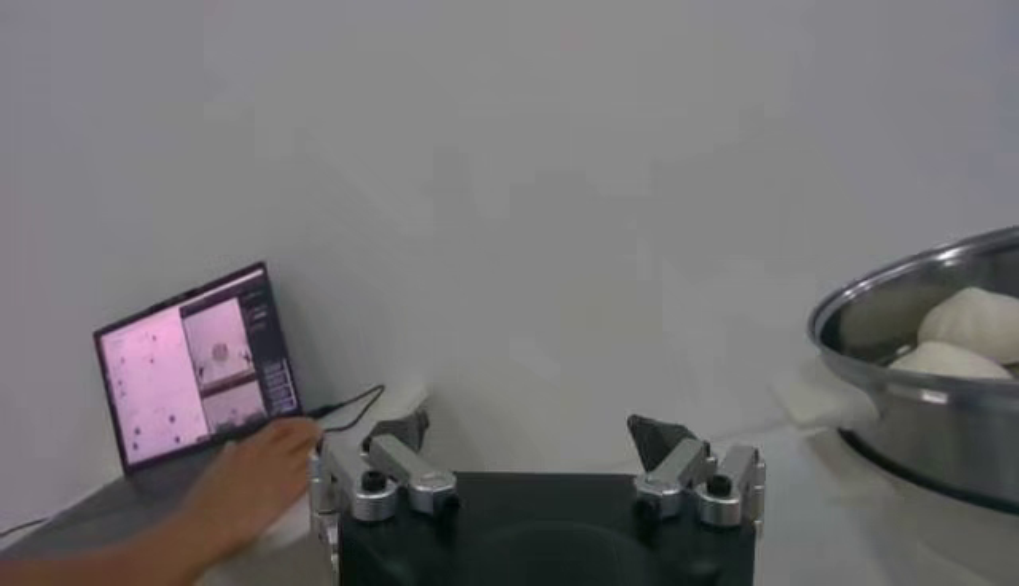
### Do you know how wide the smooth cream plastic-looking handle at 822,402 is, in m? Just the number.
0.045

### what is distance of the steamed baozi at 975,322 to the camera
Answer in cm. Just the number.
39.0

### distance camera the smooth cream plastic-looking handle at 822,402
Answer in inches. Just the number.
13.3

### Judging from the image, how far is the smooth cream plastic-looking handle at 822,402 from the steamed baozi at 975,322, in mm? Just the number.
163

